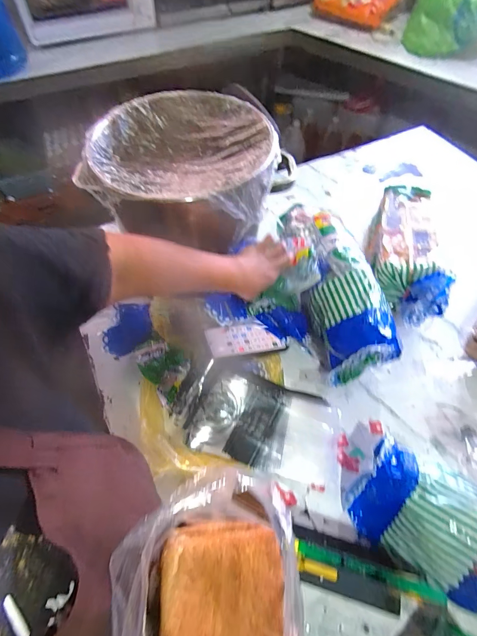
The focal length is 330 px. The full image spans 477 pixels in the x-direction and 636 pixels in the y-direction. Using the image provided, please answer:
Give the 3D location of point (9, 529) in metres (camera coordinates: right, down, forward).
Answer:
(-0.136, 0.126, 0.176)

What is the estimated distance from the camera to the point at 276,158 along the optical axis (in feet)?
1.82

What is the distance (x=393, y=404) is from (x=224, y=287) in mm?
389

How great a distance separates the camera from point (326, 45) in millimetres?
1657

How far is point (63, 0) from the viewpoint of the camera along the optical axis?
162.6cm

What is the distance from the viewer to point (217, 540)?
285 millimetres

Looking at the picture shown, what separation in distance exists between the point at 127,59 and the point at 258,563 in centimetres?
207.1

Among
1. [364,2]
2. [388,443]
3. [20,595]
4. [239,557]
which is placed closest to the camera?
[20,595]

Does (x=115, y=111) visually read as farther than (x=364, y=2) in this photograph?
No

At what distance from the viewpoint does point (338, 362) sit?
22.29 inches

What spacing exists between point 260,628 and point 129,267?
37.8 cm

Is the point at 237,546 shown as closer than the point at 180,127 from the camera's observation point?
Yes

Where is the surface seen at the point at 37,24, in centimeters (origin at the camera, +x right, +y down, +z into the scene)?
(-91.4, -131.5, 149.7)

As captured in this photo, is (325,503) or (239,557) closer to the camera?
(239,557)

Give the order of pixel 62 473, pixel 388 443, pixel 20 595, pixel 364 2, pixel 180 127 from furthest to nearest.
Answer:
pixel 364 2
pixel 180 127
pixel 388 443
pixel 62 473
pixel 20 595

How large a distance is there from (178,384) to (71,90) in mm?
1788

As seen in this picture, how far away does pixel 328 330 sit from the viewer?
1.925 ft

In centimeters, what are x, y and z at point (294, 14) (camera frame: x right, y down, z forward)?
(30.0, -167.6, 196.7)

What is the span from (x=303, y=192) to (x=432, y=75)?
3.934ft

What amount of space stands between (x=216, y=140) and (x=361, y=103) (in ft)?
5.68

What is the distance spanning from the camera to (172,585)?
0.27 metres

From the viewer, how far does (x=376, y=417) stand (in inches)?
24.28

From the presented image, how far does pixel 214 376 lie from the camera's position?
1.894ft
